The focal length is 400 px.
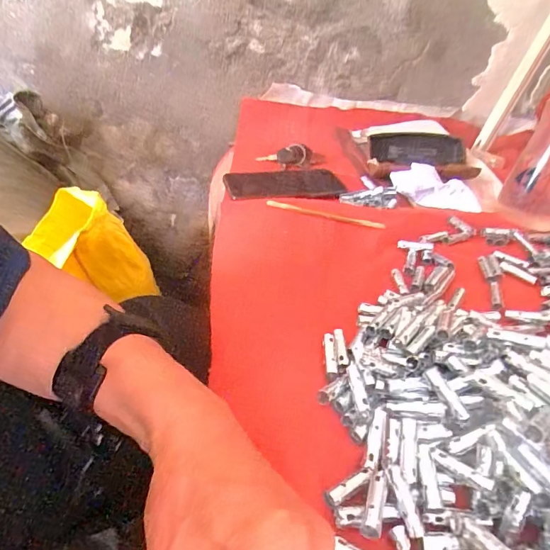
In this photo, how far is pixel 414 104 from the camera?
2.523 ft

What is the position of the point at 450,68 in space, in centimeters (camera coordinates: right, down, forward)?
(32.9, -38.7, 75.5)

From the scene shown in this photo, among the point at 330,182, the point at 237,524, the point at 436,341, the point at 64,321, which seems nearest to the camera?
the point at 237,524

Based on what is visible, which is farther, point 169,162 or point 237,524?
point 169,162

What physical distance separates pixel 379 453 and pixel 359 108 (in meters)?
0.663

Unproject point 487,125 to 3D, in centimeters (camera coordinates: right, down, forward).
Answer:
(40.4, -28.5, 76.5)

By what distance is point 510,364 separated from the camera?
30.2 centimetres

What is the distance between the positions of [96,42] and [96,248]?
0.394m

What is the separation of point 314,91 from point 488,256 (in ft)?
1.467

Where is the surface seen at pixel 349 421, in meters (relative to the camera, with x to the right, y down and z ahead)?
(0.053, 0.105, 0.288)

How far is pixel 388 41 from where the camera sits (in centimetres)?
72.3

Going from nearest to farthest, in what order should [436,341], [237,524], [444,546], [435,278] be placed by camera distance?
[237,524], [444,546], [436,341], [435,278]

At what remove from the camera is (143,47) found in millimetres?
669

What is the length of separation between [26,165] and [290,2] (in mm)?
537

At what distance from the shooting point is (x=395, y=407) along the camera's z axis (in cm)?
29.4

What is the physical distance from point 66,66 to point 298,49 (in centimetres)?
39.3

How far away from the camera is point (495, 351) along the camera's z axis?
1.039 ft

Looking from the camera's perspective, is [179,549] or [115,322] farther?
[115,322]

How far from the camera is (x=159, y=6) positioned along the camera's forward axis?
633 millimetres

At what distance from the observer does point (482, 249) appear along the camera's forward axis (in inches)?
19.48

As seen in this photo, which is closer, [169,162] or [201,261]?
[169,162]

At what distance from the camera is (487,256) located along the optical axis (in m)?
0.480

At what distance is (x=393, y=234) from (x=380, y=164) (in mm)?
172
